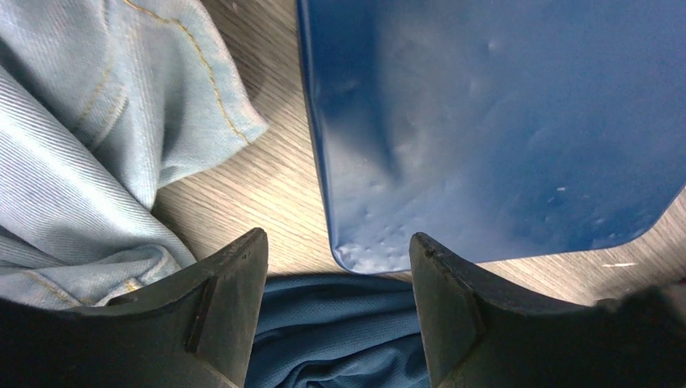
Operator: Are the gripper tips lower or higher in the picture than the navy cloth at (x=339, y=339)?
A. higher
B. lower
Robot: A
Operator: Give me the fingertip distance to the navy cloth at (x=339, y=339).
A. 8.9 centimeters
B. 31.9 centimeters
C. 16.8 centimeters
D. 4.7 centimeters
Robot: A
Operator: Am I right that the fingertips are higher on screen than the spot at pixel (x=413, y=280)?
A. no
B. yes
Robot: B
